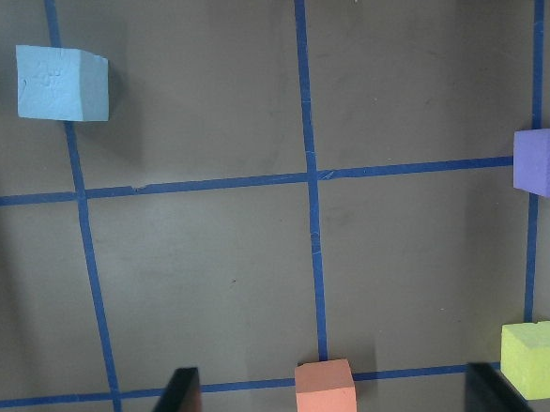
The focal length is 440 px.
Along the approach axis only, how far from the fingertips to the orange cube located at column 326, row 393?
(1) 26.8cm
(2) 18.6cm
(1) 26.8cm

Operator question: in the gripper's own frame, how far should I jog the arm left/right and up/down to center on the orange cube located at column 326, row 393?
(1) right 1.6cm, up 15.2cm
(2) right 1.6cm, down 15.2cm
(2) right 1.6cm, down 15.2cm

